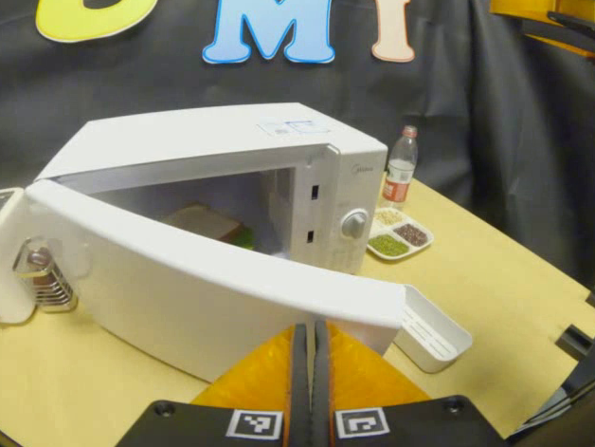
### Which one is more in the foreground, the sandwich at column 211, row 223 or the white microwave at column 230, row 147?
The white microwave is closest.

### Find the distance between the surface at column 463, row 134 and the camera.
It's 97.1 cm away.

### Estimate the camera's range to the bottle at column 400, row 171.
67.9 cm from the camera.

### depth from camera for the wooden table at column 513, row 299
Somewhere near 49.5 cm.

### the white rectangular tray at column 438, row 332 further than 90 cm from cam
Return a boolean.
False

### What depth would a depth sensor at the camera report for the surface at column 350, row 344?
Somewhere near 12.2 cm.

